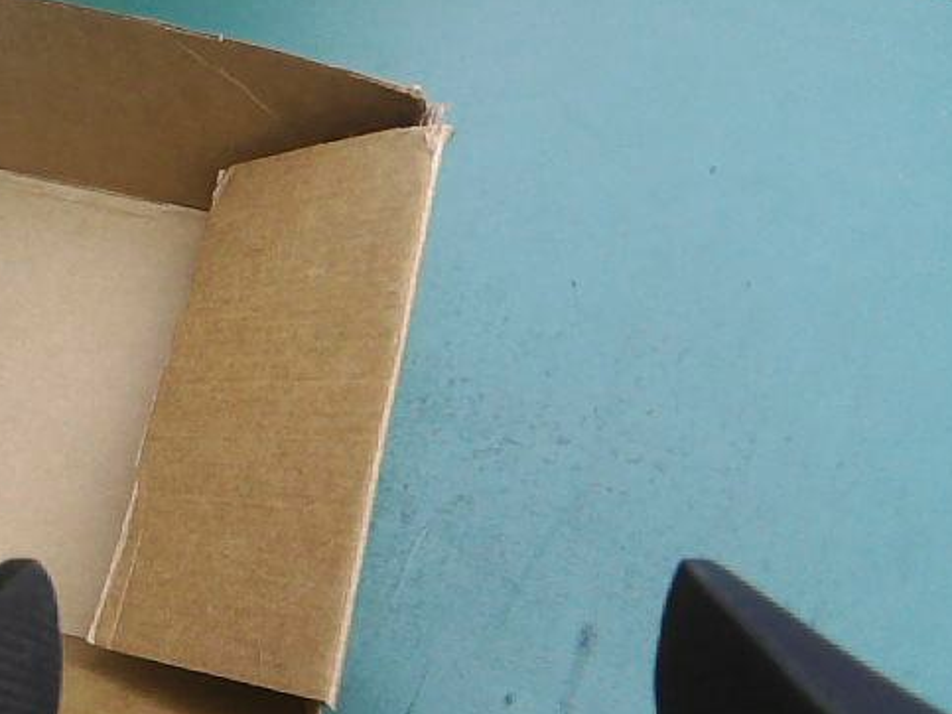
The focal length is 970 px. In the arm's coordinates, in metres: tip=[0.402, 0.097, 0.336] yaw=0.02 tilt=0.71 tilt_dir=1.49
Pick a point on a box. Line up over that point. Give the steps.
Box: at (68, 269)
Spot straight below the gripper: (305, 671)
Gap right in the picture ≈ -0.092 m
Gap up in the picture ≈ 0.156 m
Picture right, in the arm's axes = (cos(yaw), sin(yaw)) = (cos(0.02), sin(0.02)) = (1.000, 0.020)
Picture up, in the arm's axes = (-sin(yaw), cos(yaw)) = (-0.020, 1.000)
Move = gap right · picture right + gap up · picture up = -0.092 · (1.000, 0.020) + 0.156 · (-0.020, 1.000) = (-0.095, 0.154) m
Target = tip + move = (0.402, 0.097) + (-0.095, 0.154) = (0.307, 0.251) m
Distance to move = √((-0.095)² + 0.154²) = 0.181 m
Lined up before the move (within 0.02 m)? 0.181 ≥ 0.02, so no
